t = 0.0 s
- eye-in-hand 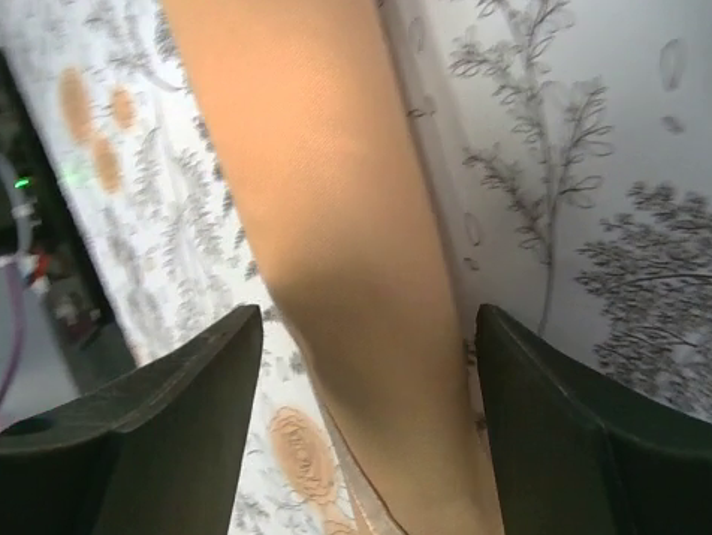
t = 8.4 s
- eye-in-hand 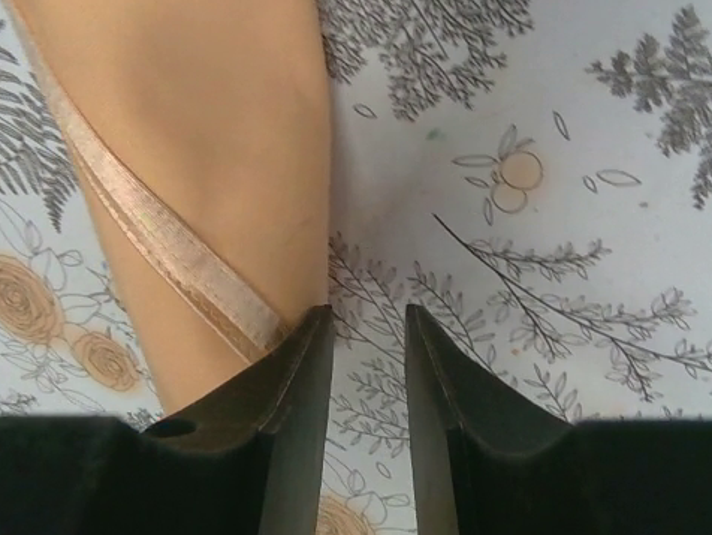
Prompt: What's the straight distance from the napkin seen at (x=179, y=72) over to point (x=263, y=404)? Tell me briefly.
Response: I get 8.3 centimeters.

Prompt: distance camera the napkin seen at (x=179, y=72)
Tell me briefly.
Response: Maybe 13.2 centimeters.

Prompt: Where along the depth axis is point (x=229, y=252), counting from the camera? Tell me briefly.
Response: The depth is 14.5 centimeters.

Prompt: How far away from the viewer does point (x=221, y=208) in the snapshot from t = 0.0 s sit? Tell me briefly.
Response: The depth is 23.1 centimeters.

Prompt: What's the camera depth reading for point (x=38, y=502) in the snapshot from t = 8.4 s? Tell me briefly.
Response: Roughly 3.2 centimeters.

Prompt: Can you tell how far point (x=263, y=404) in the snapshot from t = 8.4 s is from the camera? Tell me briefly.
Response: Looks like 8.6 centimeters.

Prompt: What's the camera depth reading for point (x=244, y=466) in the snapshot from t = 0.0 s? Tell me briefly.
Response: Maybe 27.0 centimeters.

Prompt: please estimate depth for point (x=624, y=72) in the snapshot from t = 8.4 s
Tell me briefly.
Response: Estimated at 12.2 centimeters.

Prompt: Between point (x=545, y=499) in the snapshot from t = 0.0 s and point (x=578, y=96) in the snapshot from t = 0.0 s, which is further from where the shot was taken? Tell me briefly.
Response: I'd go with point (x=578, y=96) in the snapshot from t = 0.0 s.

